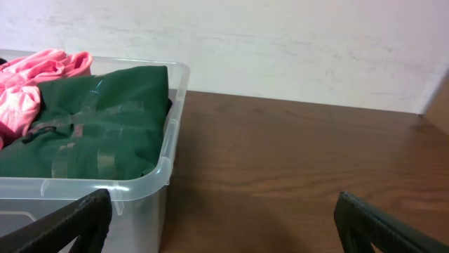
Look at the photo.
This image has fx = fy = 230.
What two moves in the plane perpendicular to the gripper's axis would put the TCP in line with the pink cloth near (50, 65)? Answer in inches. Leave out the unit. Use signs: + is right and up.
-8.1, 1.0
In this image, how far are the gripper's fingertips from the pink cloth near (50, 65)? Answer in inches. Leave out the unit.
11.3
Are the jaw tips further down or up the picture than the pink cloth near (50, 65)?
down
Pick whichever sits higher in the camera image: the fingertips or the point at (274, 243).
the fingertips
